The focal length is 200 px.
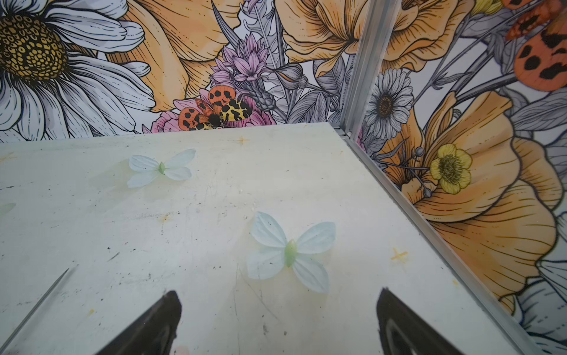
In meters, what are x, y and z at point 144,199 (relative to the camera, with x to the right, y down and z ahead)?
(-0.180, 0.017, 0.267)

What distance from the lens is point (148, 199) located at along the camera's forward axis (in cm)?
26.7

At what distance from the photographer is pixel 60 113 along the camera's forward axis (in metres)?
0.358

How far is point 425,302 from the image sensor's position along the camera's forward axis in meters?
0.189

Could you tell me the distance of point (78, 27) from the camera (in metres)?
0.295

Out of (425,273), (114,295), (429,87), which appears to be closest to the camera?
(114,295)

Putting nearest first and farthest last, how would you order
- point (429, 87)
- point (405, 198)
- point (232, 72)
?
point (429, 87), point (405, 198), point (232, 72)

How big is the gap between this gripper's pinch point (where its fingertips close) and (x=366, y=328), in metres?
0.129

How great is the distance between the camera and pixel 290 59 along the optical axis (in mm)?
380

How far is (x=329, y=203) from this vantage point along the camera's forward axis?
0.274 metres

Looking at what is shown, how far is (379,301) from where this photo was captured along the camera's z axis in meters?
0.089

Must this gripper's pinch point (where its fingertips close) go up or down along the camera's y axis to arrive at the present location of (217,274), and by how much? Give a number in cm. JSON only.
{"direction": "down", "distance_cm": 3.3}

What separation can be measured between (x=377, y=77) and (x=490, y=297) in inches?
14.17

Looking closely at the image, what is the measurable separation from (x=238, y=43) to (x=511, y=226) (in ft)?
1.474

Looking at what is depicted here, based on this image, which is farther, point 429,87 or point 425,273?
point 429,87

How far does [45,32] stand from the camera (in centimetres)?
29.2

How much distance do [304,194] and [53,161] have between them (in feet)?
1.311

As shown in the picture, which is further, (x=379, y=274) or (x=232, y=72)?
(x=232, y=72)

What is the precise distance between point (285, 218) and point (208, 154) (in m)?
0.181

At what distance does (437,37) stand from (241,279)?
390 mm

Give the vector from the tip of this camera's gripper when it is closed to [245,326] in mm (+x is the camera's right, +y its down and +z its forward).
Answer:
(-27, 62, 77)

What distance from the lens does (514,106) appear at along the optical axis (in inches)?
8.31

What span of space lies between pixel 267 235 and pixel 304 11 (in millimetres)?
353

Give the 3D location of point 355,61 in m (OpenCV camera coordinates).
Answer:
(0.157, -0.236, 0.403)

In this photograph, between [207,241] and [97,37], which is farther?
[97,37]

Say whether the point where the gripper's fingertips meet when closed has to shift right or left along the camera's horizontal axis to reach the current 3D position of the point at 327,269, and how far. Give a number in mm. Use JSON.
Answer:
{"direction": "right", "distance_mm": 53}

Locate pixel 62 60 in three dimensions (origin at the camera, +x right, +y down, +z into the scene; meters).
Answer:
(-0.340, -0.187, 0.314)
